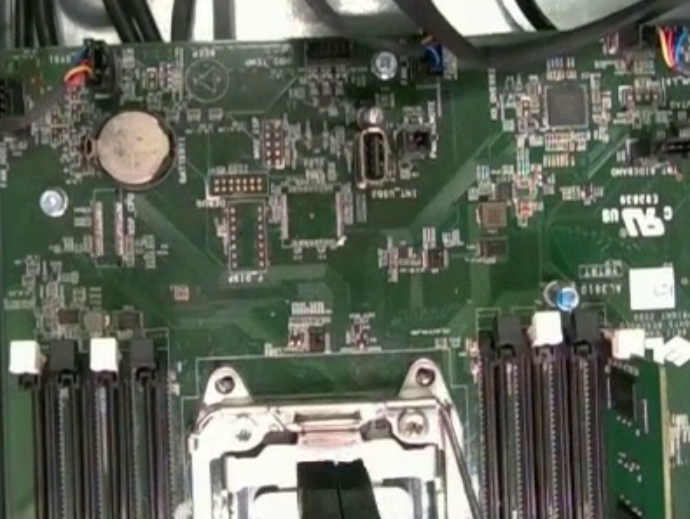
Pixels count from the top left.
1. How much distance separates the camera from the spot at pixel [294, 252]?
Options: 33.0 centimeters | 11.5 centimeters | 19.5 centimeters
19.5 centimeters
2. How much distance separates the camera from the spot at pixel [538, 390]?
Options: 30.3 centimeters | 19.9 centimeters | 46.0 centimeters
19.9 centimeters
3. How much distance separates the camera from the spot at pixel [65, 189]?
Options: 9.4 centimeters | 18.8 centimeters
18.8 centimeters
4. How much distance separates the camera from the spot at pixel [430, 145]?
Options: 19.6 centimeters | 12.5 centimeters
19.6 centimeters
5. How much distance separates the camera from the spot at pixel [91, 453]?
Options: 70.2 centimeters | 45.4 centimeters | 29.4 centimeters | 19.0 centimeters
19.0 centimeters
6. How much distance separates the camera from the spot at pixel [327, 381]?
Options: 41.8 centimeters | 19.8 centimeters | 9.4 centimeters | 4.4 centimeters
19.8 centimeters
